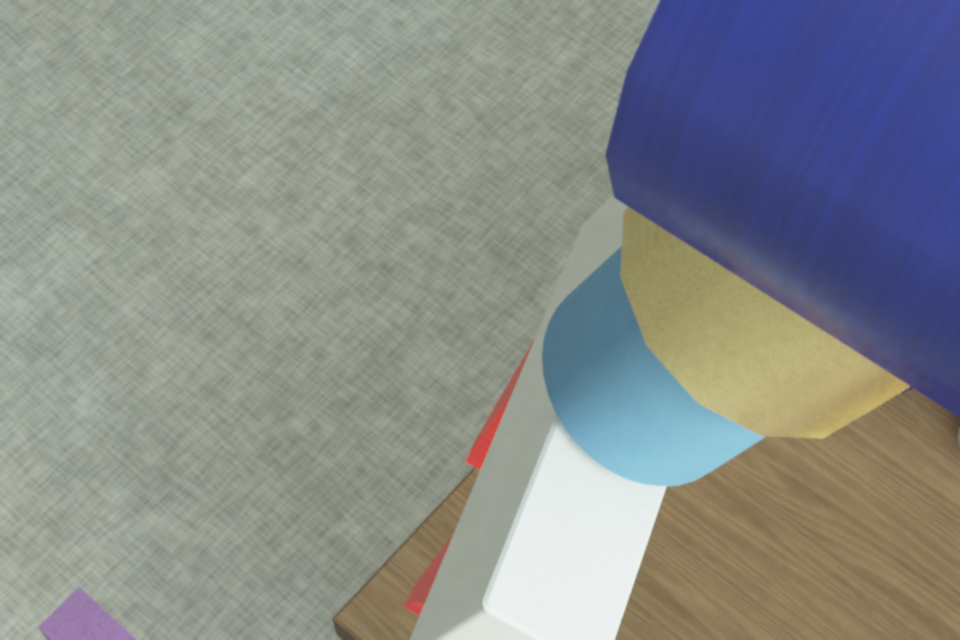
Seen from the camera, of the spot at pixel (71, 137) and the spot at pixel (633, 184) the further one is the spot at pixel (71, 137).
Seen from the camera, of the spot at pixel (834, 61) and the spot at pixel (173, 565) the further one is the spot at pixel (173, 565).
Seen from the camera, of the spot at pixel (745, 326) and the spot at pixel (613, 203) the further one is the spot at pixel (613, 203).
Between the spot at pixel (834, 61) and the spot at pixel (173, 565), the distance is 155.1 cm.
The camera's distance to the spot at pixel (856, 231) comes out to 27.8 cm.
